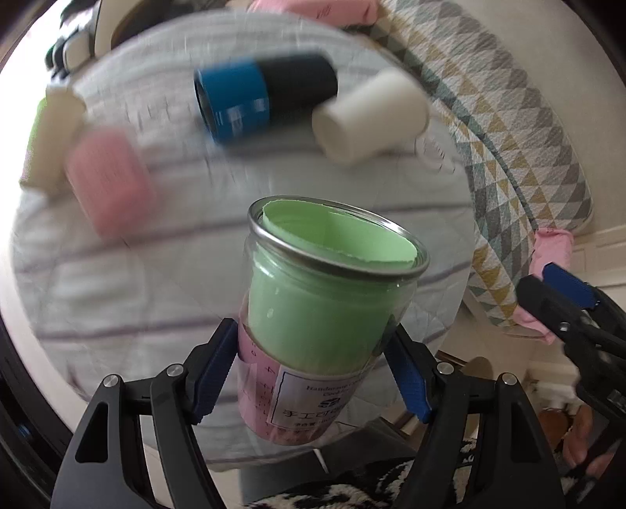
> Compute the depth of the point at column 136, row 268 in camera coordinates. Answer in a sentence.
It's 15 cm away.
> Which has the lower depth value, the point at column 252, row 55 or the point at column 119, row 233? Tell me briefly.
The point at column 119, row 233.
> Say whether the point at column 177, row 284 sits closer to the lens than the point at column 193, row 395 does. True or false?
false
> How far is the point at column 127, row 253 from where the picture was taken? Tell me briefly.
15 cm from the camera.
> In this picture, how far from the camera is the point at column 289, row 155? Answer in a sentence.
Its depth is about 19 cm.
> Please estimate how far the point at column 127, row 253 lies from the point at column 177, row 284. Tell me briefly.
Approximately 5 cm.
